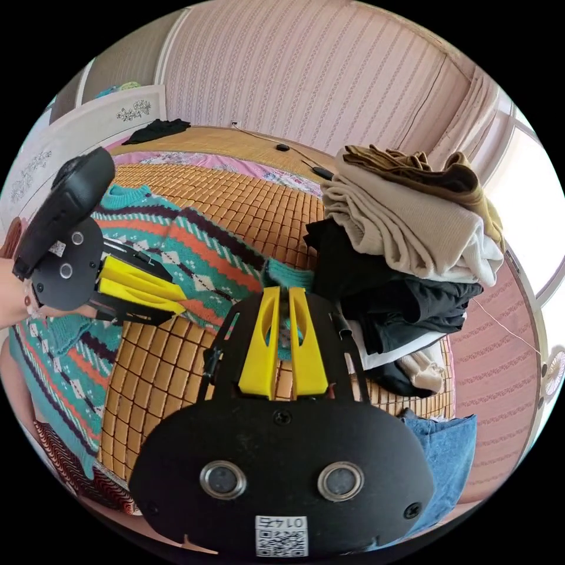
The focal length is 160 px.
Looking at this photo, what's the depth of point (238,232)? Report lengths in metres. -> 0.389 metres
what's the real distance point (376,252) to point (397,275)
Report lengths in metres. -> 0.043 metres
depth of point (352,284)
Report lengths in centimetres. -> 23.0 centimetres
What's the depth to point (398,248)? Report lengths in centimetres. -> 18.5 centimetres
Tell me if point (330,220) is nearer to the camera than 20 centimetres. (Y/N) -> N
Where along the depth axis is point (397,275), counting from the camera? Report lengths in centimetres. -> 19.0 centimetres
